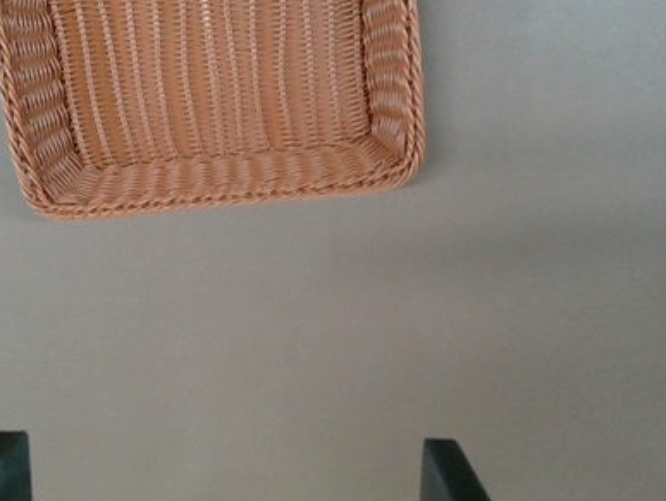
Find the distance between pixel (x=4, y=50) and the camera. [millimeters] 512 mm.
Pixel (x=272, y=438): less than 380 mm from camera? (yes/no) No.
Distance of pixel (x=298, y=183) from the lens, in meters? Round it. 0.57 m.
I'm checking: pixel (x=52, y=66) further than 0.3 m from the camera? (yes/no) Yes.
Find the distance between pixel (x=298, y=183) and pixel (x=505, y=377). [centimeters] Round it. 30 cm.
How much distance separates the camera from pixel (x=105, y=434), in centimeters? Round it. 68 cm.
